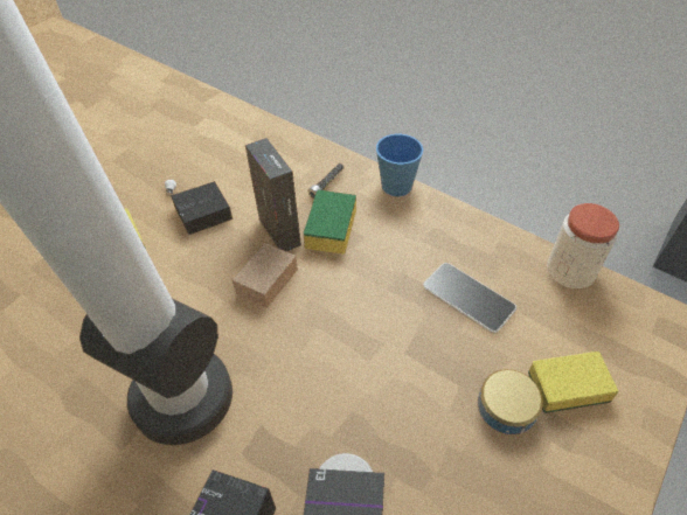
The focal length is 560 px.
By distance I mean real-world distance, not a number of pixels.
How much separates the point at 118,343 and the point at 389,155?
61.9 cm

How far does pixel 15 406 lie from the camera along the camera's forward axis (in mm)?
791

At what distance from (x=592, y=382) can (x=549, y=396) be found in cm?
6.9

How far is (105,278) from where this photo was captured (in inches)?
20.39

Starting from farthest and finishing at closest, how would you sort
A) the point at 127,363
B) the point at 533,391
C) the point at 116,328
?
the point at 533,391 → the point at 127,363 → the point at 116,328

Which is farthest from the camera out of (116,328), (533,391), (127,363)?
(533,391)

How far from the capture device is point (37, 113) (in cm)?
39.4

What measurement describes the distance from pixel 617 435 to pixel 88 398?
0.729m

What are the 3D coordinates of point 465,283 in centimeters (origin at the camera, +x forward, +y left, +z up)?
(90.2, -20.1, -4.2)

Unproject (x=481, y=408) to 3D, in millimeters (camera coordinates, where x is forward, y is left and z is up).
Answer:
(746, -189, -205)

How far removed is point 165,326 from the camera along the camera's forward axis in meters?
0.616

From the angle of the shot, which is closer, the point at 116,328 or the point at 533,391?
the point at 116,328

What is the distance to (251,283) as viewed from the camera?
87.5cm

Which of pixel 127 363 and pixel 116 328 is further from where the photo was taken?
pixel 127 363

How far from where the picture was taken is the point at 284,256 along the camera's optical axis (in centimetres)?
90.9

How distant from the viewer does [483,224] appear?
99.8cm

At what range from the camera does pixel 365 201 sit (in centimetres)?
104.2

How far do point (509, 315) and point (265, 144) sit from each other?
0.467 m

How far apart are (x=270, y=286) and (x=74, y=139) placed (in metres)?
0.466

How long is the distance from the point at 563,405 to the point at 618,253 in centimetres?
121.8

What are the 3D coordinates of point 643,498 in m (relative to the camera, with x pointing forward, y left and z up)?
(0.681, -0.382, -0.307)

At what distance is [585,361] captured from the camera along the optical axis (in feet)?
2.543
